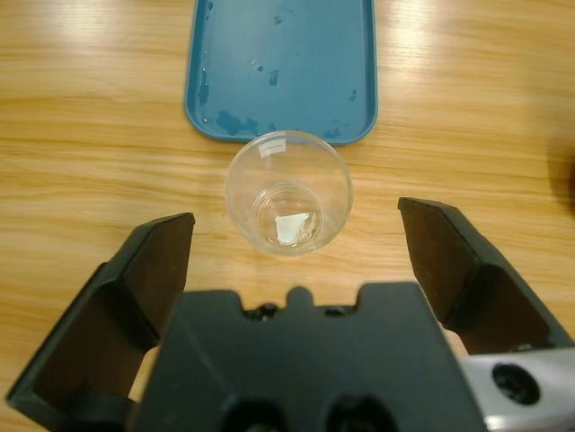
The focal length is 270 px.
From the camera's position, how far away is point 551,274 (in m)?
0.23

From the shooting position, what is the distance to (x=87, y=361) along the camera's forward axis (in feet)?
0.20

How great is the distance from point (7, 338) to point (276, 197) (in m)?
0.24

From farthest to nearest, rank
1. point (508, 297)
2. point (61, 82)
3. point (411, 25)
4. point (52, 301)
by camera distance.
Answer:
point (411, 25)
point (61, 82)
point (52, 301)
point (508, 297)

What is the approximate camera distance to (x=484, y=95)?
25.6 centimetres

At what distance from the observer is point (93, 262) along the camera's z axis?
0.22m

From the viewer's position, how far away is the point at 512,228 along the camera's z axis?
23.4 centimetres

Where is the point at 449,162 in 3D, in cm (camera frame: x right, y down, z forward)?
(14.2, -6.5, 24.3)

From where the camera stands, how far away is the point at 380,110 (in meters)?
0.25

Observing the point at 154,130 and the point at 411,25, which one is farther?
the point at 411,25

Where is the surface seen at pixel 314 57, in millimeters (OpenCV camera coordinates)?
(19, -168, 254)

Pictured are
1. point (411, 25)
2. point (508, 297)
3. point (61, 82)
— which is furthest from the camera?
point (411, 25)

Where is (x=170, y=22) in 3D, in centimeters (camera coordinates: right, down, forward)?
(-12.0, -20.6, 25.6)

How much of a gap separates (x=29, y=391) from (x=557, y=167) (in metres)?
0.37

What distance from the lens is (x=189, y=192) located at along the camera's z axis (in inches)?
9.03

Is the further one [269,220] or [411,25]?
[411,25]

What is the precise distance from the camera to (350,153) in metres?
0.24

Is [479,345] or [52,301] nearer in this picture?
[479,345]

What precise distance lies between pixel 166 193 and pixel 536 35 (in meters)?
0.41

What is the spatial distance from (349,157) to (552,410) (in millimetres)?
222

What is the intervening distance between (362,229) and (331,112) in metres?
0.11

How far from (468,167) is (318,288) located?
0.576 ft

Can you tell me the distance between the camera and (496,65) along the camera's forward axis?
26.2 cm
